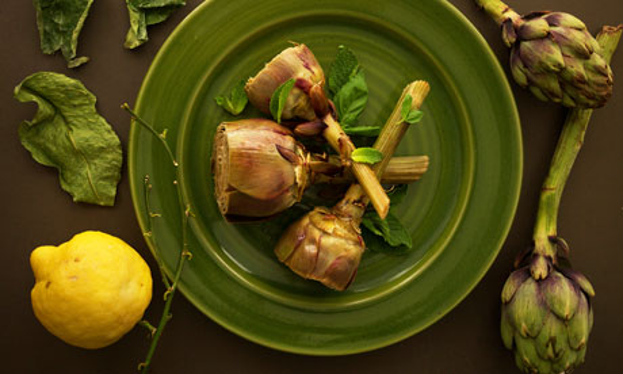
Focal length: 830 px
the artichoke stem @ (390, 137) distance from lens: 589 mm
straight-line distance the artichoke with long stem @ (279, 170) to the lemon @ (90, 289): 148 mm
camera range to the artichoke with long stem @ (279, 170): 555 mm
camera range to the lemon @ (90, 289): 551 mm
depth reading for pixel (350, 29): 613 mm
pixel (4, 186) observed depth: 630 mm
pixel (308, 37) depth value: 610 mm
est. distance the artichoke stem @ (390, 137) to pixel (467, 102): 68 mm
